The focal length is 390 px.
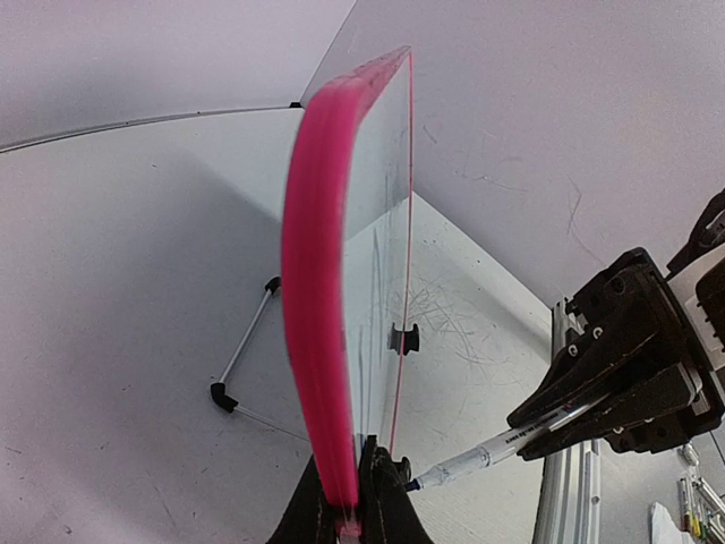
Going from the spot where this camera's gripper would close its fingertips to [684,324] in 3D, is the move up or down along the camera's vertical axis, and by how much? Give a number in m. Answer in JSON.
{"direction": "up", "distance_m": 0.023}

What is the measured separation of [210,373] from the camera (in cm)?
28.4

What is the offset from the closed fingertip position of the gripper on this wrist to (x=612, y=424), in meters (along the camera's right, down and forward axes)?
(0.104, 0.012, 0.028)

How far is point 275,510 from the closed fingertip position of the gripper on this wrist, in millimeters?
191

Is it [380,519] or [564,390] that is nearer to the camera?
[380,519]

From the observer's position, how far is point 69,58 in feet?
1.095

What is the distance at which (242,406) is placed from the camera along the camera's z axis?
0.916ft

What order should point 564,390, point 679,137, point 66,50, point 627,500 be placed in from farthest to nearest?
point 679,137 → point 627,500 → point 66,50 → point 564,390

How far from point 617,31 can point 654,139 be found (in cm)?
21.6

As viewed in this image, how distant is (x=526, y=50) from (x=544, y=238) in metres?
0.378

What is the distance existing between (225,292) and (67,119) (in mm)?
339

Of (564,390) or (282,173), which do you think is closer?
(564,390)

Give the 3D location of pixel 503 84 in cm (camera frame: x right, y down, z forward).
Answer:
(29.2, -35.0, 65.5)

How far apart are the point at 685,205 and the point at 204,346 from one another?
83.7 cm

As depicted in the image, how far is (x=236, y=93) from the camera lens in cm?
65.5

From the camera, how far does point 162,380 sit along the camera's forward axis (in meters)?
0.258

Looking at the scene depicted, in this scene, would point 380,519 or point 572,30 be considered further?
point 572,30

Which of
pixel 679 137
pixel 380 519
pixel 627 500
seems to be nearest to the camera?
pixel 380 519

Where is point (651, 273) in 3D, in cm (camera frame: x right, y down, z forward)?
(14.8, 0.4, 15.1)

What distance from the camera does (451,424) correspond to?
37.5 cm

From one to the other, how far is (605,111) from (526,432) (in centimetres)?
70.1

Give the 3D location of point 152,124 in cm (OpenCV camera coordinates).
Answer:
(-29.3, -20.5, 48.6)

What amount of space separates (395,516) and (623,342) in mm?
129

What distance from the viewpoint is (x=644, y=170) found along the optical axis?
0.579m

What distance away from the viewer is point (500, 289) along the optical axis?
67.0 centimetres

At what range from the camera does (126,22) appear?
0.365 metres

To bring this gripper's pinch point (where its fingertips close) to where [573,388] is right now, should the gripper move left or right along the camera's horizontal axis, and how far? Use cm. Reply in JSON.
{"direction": "right", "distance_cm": 8.7}
